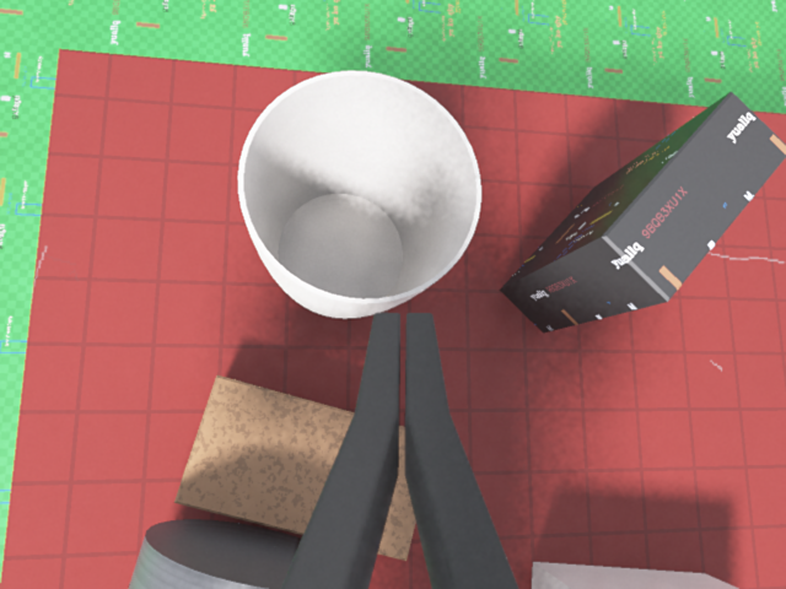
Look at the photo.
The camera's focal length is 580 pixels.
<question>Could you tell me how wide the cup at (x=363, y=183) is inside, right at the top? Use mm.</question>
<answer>Approx. 63 millimetres</answer>
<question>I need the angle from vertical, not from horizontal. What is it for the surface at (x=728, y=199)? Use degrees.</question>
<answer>Approx. 90°</answer>
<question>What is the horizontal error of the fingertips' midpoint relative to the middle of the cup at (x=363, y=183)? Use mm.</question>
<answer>Approx. 48 millimetres</answer>
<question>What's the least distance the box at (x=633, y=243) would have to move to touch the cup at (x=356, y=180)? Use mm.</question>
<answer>Approx. 36 millimetres</answer>
